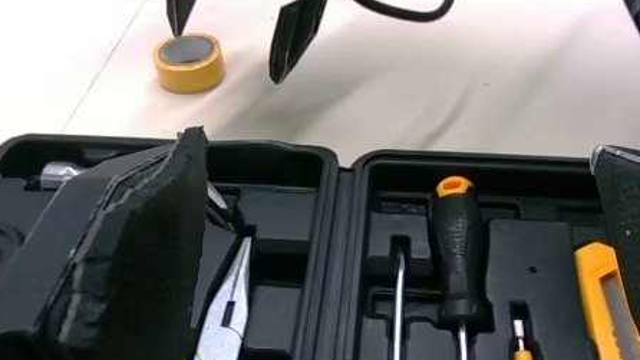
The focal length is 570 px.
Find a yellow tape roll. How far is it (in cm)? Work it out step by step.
Position in the image: (187, 59)
Endpoints: (157, 70), (222, 57)
Apparent size = √((222 - 157)² + (70 - 57)²) = 66 px
True size ≈ 4.7 cm
Depth = focal length × true size / apparent size = 570 × 4.7 / 66 = 40.6 cm
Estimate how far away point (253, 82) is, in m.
0.422
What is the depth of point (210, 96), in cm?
40.9
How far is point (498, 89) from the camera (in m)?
0.405
